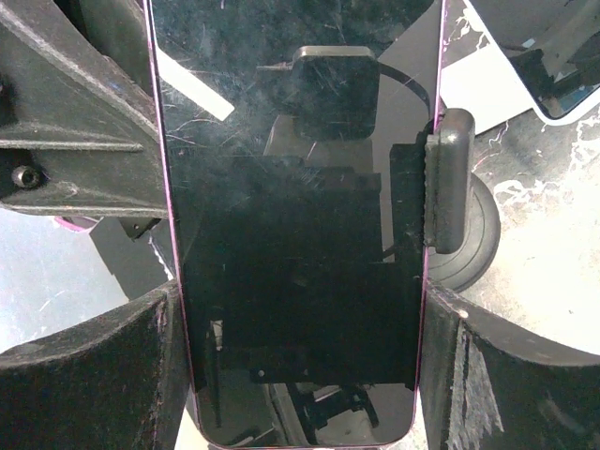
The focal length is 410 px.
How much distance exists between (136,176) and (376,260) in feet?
0.27

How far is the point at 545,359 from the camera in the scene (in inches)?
2.44

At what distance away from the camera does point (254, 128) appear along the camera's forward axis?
0.11 m

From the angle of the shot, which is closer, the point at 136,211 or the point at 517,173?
the point at 136,211

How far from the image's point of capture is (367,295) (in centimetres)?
11.8

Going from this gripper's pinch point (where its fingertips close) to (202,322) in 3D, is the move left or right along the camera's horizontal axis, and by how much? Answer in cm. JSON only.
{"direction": "left", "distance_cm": 3.1}

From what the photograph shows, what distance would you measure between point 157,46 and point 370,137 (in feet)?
0.19

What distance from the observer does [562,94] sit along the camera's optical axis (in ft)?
0.75

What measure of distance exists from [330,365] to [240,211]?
0.06 metres

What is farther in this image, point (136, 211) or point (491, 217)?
point (491, 217)

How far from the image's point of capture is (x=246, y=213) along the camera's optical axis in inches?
4.45

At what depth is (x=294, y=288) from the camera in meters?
0.12

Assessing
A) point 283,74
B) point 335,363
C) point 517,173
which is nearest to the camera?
point 283,74

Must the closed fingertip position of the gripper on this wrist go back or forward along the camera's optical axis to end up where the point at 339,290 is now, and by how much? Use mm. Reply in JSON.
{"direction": "back", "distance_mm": 31}

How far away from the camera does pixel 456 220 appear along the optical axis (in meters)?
0.11

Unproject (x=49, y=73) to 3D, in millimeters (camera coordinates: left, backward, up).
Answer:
(71, -120, 43)

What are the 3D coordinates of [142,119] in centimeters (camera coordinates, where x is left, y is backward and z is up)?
(4.6, -12.1, 3.1)

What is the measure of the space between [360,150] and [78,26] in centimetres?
9.2

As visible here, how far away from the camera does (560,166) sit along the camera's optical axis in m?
0.29

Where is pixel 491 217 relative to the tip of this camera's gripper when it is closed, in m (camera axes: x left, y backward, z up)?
(-0.139, -0.140, 0.024)

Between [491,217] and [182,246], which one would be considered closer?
[182,246]

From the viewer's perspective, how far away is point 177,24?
0.10 m

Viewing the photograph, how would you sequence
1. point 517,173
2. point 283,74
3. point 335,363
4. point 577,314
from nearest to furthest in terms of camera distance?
1. point 283,74
2. point 335,363
3. point 577,314
4. point 517,173

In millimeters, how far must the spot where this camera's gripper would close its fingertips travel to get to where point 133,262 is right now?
342

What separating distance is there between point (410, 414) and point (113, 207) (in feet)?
0.39

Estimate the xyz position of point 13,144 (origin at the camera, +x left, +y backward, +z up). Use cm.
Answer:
(8.6, -12.8, 2.4)

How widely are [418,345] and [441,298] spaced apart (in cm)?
2.2
